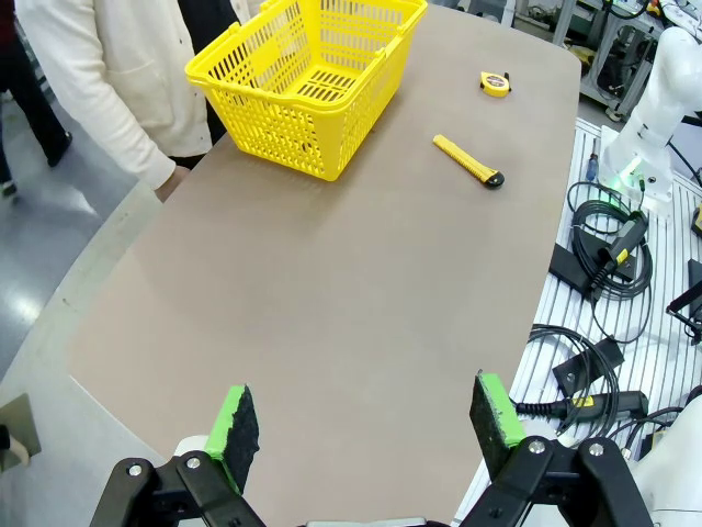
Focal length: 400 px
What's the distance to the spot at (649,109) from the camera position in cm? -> 63.3 centimetres
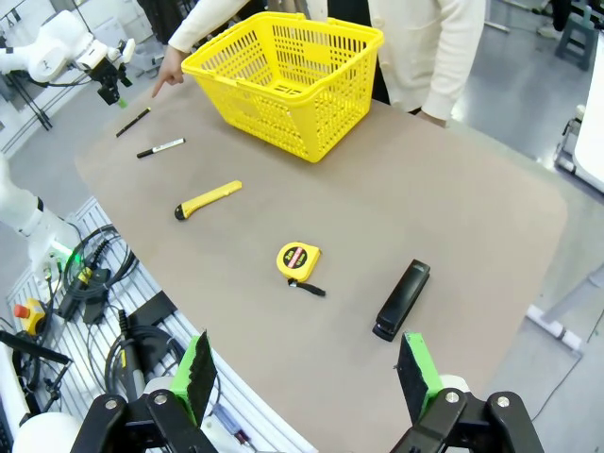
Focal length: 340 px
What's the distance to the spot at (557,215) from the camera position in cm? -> 49.2 centimetres
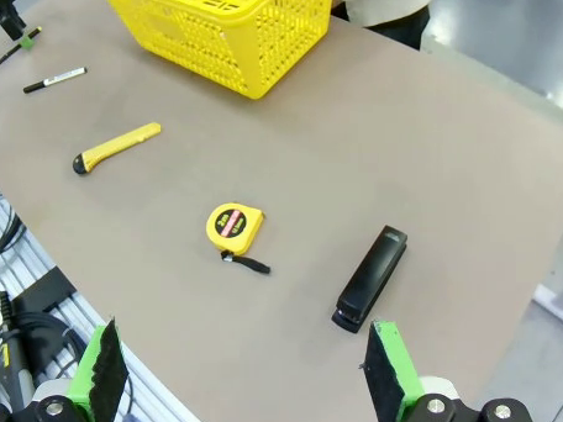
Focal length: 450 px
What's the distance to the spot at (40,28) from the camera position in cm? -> 85.0 centimetres
